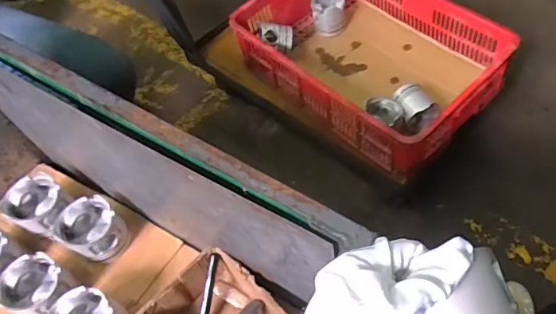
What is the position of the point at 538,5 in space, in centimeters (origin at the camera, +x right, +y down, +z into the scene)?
(87.8, -50.9, 151.6)

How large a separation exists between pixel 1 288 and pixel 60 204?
0.508 ft

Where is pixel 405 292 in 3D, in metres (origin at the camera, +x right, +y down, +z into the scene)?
(0.069, 0.074, 0.245)

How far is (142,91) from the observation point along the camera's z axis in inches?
58.10

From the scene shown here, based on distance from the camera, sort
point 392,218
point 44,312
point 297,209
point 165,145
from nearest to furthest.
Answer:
point 297,209 → point 165,145 → point 44,312 → point 392,218

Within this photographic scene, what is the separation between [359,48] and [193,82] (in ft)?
1.724

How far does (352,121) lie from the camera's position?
107.5 cm

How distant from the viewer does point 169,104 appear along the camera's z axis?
1.465 meters

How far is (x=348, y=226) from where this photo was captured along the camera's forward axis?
451 millimetres

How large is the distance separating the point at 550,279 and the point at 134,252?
920mm

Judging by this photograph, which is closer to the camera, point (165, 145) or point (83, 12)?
point (165, 145)

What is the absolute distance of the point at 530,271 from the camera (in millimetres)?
1027

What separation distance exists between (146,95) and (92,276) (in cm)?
69.9

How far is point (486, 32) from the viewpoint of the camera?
1095 mm

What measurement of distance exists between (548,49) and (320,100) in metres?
0.870

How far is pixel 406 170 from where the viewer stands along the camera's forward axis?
1.022m

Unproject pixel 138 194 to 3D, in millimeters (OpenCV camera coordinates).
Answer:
(-222, 63, 812)

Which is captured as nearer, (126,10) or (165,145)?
(165,145)

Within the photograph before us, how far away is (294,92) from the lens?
1.221 m

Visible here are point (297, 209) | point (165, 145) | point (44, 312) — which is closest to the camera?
point (297, 209)

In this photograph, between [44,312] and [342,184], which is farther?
[342,184]

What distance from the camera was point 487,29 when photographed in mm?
1091

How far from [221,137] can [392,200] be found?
48.7cm
